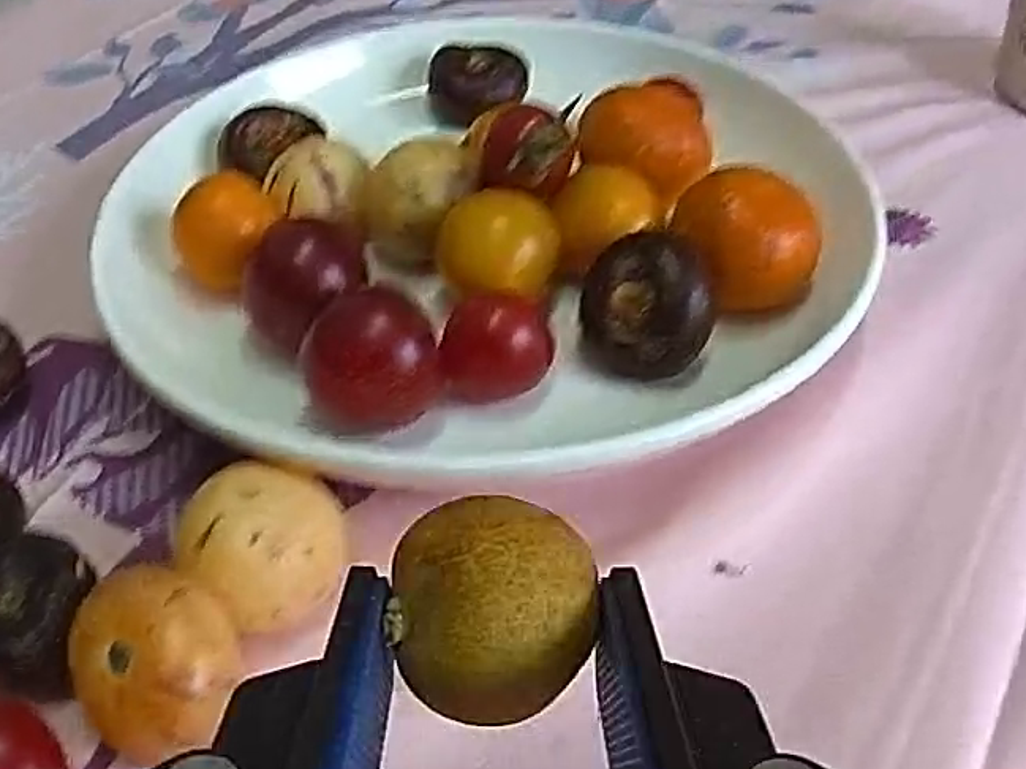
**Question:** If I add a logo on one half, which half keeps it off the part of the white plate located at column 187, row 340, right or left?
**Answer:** Right

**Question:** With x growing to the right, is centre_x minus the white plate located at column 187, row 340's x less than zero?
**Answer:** No

